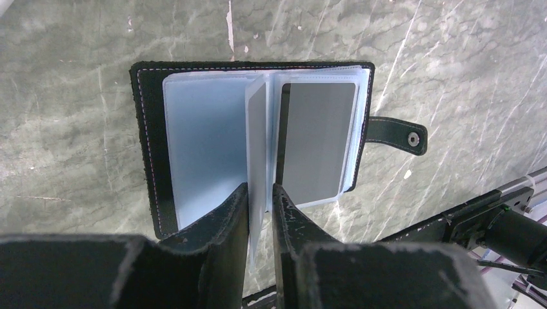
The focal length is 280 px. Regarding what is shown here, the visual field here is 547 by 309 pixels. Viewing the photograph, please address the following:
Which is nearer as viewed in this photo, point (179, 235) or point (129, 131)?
point (179, 235)

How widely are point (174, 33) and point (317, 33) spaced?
8.6 centimetres

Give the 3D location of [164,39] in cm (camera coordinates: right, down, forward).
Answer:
(-5.3, -5.8, 13.7)

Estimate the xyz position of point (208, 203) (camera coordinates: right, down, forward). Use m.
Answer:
(-0.040, 0.029, 0.170)

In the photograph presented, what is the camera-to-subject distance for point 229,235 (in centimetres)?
8.2

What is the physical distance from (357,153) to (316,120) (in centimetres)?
5.9

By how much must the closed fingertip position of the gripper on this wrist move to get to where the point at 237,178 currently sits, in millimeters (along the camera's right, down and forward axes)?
(-16, -4, 22)

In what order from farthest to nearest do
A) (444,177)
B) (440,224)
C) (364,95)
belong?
(440,224) → (444,177) → (364,95)

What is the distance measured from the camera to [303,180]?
194 millimetres

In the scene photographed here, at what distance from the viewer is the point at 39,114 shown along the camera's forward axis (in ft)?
0.409

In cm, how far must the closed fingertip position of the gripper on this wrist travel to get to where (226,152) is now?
3.1

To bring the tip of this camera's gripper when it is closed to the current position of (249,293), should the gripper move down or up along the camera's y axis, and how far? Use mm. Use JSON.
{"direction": "down", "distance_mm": 98}

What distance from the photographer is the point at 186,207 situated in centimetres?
16.7

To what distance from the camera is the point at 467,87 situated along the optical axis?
0.266 metres

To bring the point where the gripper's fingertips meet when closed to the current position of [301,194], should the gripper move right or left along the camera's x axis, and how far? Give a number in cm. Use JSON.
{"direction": "right", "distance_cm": 2.6}

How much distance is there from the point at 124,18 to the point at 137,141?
0.059m

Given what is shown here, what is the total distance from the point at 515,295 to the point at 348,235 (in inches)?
26.95

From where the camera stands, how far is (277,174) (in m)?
0.182

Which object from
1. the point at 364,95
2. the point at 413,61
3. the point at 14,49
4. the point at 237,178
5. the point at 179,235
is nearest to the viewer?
the point at 179,235

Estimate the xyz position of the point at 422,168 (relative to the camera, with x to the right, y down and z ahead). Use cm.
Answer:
(15.2, 1.3, 28.1)

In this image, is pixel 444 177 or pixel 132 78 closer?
pixel 132 78

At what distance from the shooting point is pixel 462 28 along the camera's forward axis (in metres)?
0.232

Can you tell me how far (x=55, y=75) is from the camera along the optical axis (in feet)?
0.401

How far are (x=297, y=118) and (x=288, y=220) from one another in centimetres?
9.3

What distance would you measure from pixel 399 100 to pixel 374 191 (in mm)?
85

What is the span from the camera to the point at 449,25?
0.733 feet

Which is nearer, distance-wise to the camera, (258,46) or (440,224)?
(258,46)
